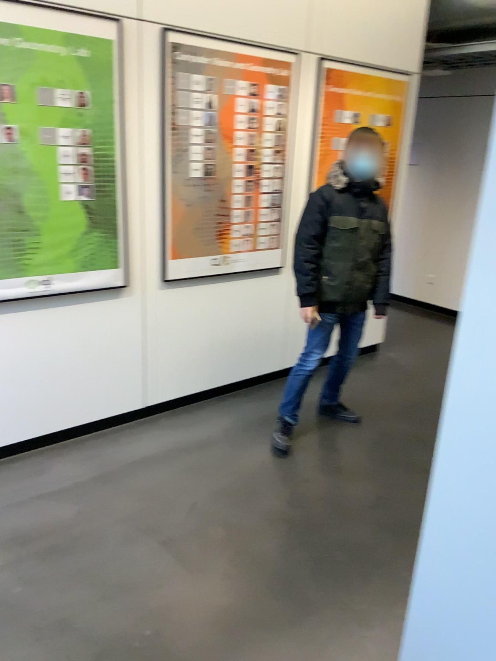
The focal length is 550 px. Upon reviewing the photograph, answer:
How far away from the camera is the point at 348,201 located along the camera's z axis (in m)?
2.89

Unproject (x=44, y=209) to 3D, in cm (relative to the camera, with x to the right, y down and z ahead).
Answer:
(-96, -54, 260)

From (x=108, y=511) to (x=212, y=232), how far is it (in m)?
1.66

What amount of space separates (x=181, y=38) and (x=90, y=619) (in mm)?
2634

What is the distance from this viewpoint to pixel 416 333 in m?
5.00

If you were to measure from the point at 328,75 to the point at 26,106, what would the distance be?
76.3 inches

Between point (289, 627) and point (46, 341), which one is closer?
point (289, 627)

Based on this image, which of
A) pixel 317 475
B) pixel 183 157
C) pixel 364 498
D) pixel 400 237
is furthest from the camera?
pixel 400 237

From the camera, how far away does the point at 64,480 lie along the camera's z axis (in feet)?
8.82

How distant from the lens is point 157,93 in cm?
283

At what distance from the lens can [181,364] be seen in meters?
3.43

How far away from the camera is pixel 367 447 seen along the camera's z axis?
10.3 feet

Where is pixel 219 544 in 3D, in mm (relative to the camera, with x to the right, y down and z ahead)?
(-115, 931, 2305)

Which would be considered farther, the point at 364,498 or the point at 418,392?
the point at 418,392

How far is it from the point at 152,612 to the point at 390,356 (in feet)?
10.0

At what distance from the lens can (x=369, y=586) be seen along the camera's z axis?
6.99 feet

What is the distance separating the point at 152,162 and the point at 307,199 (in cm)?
85

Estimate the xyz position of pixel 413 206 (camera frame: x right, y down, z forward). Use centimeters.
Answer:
(131, -92, 431)

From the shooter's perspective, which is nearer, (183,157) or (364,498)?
(364,498)

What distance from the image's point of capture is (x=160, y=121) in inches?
113

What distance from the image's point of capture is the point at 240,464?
2912 millimetres

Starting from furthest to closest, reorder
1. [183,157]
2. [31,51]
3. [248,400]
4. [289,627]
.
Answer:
1. [248,400]
2. [183,157]
3. [31,51]
4. [289,627]

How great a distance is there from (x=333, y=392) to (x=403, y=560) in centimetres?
119
